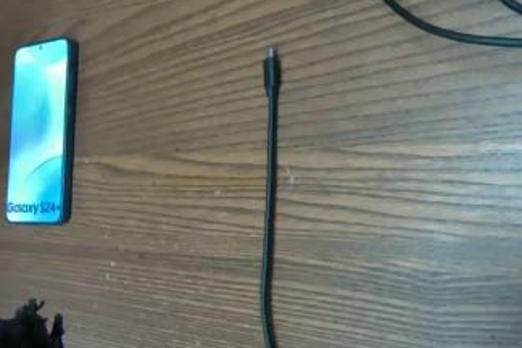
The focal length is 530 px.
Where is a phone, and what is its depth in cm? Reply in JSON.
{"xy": [45, 58], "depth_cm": 45.2}
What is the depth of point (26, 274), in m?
0.451
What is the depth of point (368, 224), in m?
0.320
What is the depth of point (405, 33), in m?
0.320
